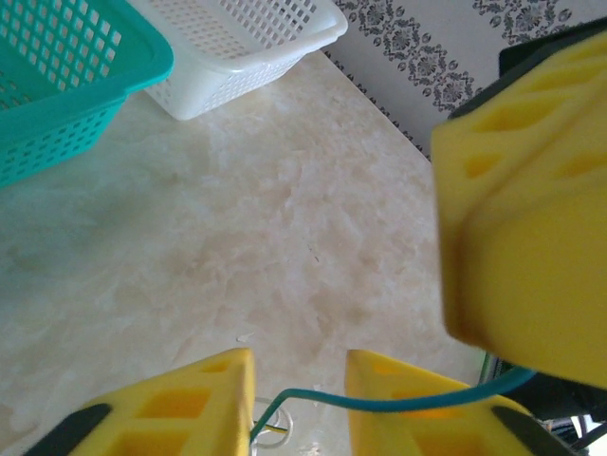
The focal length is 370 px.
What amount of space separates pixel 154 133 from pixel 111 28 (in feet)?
0.332

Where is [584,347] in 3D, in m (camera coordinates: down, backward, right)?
(0.011, -0.035, 0.028)

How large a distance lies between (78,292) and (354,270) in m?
0.249

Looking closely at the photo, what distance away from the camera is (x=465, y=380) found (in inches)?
15.16

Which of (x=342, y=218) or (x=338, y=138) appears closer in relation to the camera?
(x=342, y=218)

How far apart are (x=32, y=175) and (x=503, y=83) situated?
310 millimetres

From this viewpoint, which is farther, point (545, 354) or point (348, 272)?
point (348, 272)

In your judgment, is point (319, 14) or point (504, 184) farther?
point (319, 14)

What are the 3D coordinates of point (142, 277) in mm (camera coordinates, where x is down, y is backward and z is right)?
(35, -275, -114)

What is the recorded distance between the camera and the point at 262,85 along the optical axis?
1.540ft

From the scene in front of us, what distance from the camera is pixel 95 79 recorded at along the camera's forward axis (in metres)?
0.282

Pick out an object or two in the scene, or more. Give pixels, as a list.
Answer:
- teal strand (398,405)

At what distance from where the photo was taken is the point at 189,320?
10.88 inches

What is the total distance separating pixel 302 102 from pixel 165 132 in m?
0.209

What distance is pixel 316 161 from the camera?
0.448m

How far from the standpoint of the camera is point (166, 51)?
0.828 ft

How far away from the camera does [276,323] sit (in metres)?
0.311

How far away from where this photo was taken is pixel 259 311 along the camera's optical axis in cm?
30.9
